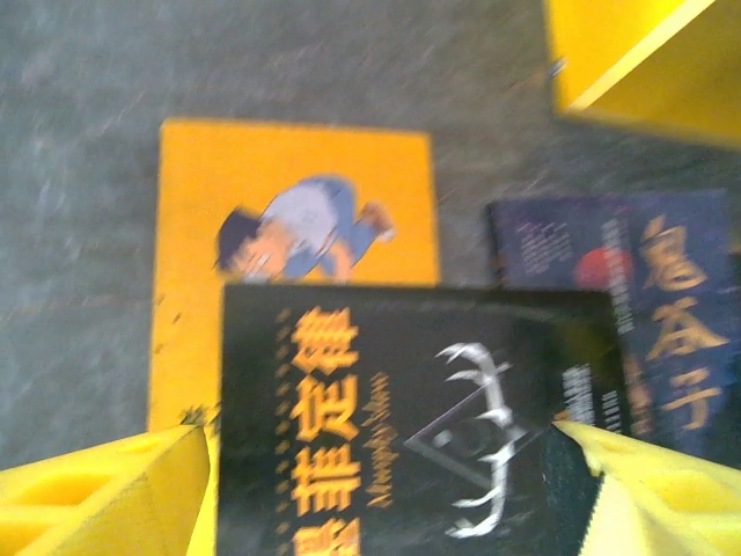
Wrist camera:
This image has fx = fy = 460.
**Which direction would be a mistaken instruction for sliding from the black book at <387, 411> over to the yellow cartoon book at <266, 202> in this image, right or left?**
right

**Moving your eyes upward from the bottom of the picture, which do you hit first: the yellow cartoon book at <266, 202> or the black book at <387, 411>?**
the black book

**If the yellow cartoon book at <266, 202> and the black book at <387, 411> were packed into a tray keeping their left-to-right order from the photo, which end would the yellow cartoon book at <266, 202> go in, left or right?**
left

